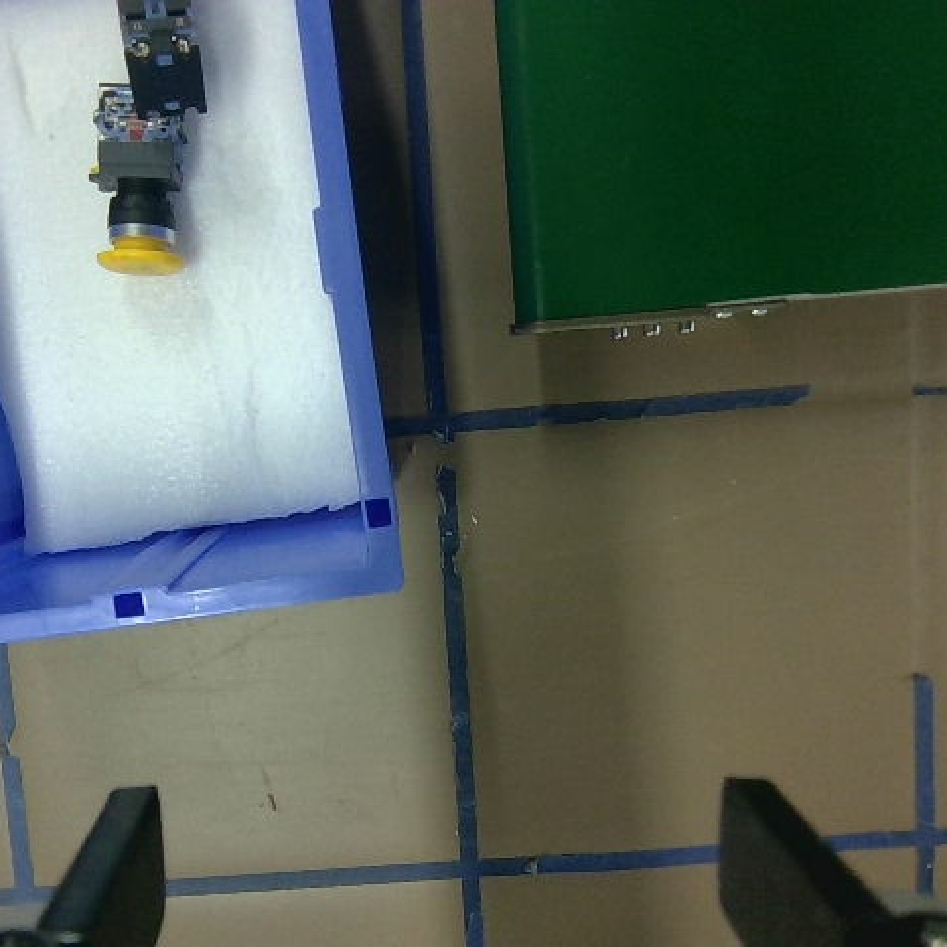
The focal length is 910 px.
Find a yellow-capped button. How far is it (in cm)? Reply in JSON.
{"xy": [135, 255], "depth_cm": 40.1}
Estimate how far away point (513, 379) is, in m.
0.463
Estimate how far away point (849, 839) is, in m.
0.484
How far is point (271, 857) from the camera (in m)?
0.489
